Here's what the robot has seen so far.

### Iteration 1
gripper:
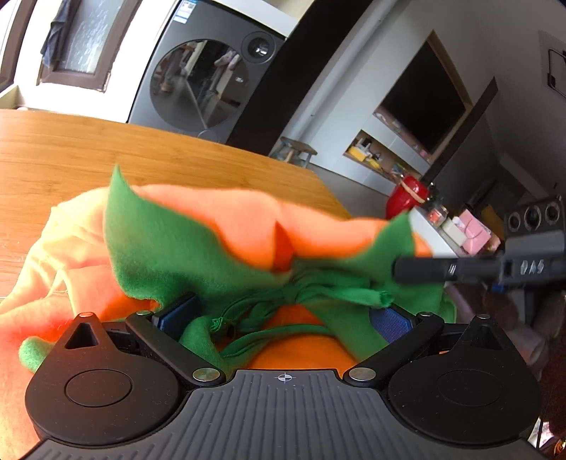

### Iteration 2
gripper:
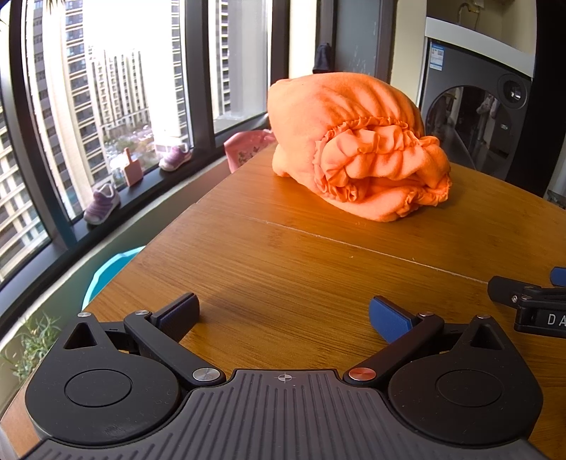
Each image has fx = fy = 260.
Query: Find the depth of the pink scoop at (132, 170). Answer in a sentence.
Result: The image puts the pink scoop at (132, 170) at a depth of 0.86 m.
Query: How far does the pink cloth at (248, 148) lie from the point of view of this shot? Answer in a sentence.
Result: The image puts the pink cloth at (248, 148) at a depth of 0.90 m.
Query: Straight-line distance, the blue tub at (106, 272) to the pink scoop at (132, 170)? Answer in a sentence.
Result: The distance from the blue tub at (106, 272) to the pink scoop at (132, 170) is 0.45 m.
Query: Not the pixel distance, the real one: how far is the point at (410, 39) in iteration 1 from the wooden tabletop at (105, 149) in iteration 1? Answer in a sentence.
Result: distance from the point at (410, 39) in iteration 1 to the wooden tabletop at (105, 149) in iteration 1 is roughly 3.04 m
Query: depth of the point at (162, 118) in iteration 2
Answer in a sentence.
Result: The point at (162, 118) in iteration 2 sits 0.95 m from the camera.
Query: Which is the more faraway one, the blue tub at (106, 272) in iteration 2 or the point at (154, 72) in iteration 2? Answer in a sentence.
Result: Of the blue tub at (106, 272) in iteration 2 and the point at (154, 72) in iteration 2, the one farther from the camera is the point at (154, 72) in iteration 2.
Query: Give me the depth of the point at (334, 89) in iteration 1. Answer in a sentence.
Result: The distance between the camera and the point at (334, 89) in iteration 1 comes out to 2.14 m.
